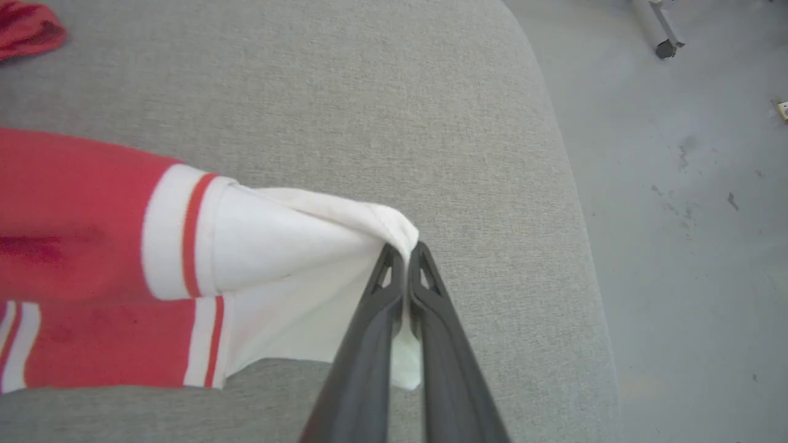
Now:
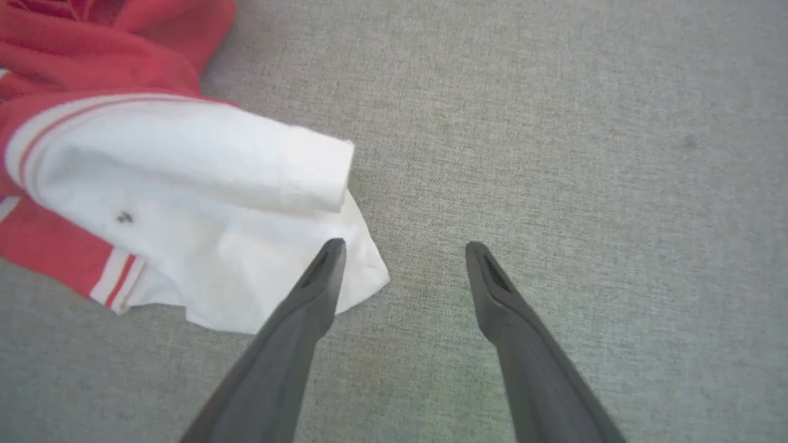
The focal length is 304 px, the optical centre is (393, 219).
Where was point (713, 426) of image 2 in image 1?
out of view
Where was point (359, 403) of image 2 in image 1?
out of view
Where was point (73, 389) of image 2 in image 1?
out of view
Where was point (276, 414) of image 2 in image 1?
on the gripper
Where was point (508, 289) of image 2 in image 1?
on the gripper
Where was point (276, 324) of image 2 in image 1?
on the gripper
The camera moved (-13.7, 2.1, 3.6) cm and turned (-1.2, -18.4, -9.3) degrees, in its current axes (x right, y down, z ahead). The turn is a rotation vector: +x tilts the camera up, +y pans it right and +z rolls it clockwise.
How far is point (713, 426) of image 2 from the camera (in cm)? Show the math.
In image 1: out of view, so can't triangulate
Depth ≈ 10.2 cm
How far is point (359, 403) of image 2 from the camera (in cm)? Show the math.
In image 1: out of view, so can't triangulate
Depth ≈ 11.0 cm
